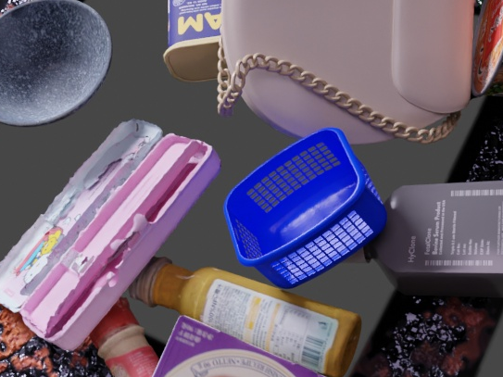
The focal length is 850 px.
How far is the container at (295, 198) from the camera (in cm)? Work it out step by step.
Endpoints: (236, 255), (368, 173)
Physical size ≈ 12.1 cm
Apparent size = √((368 − 236)² + (255 − 173)²) = 155 px
Depth = focal length × physical size ÷ apparent size = 850 × 12.1 ÷ 155 = 66.4 cm
